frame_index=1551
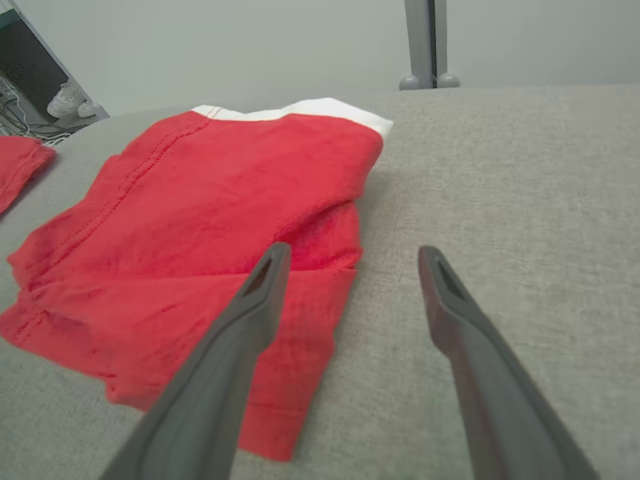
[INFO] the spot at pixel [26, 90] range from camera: 167.2 centimeters.
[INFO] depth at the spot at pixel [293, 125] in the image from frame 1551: 17.3 centimeters.
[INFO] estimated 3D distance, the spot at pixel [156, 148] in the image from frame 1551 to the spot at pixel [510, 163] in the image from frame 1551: 21.1 centimeters.
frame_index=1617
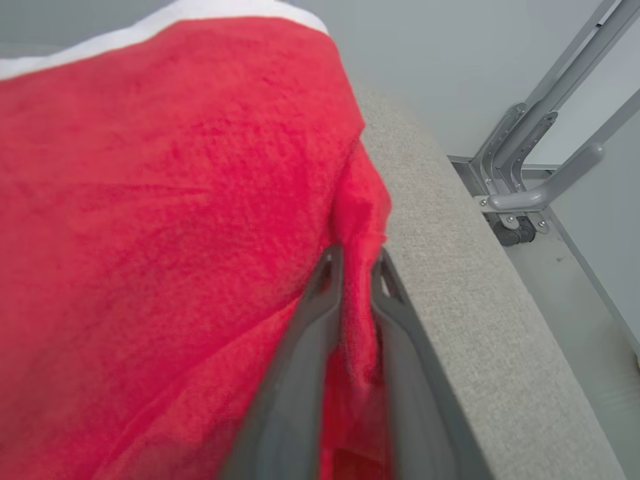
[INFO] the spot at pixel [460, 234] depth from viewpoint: 21.6 centimeters.
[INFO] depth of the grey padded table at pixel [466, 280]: 19.5 centimeters.
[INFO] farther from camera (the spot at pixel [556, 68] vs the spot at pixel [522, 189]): The spot at pixel [522, 189].
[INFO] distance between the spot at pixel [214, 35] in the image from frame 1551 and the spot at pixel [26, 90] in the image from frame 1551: 159.9 centimeters.
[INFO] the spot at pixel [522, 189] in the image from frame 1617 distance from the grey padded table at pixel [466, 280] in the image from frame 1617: 71.9 centimeters.
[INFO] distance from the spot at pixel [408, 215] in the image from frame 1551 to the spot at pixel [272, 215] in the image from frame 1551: 7.9 centimeters.
